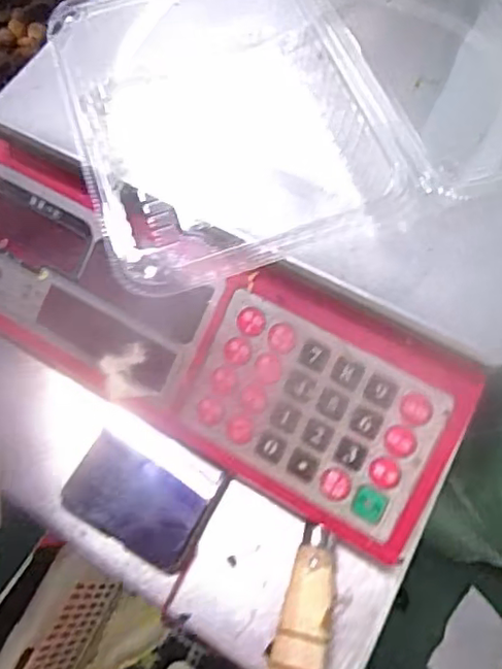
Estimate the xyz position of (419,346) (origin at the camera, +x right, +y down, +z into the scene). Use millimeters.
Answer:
(80, 3, 296)

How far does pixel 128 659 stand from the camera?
1.09 metres

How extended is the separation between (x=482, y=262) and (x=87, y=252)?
0.21 m

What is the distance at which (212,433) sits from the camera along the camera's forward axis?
1.083 ft

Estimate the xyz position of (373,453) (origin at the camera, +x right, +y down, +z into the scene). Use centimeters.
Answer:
(5.9, 5.2, 30.7)

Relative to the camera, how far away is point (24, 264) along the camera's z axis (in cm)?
35.5

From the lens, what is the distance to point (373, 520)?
310 mm

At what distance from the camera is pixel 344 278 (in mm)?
279

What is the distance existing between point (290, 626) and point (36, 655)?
74.9 centimetres

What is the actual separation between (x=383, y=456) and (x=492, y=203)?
0.13m

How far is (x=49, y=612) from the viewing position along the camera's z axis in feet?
2.88

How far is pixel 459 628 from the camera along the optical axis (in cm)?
110.4

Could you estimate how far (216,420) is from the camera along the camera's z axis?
1.080 ft

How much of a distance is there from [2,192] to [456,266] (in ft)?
0.83

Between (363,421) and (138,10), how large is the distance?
0.25 meters

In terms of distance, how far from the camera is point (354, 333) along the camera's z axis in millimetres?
305

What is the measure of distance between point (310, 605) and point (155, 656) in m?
0.88

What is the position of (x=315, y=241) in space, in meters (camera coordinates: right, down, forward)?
(0.032, -0.047, 0.292)
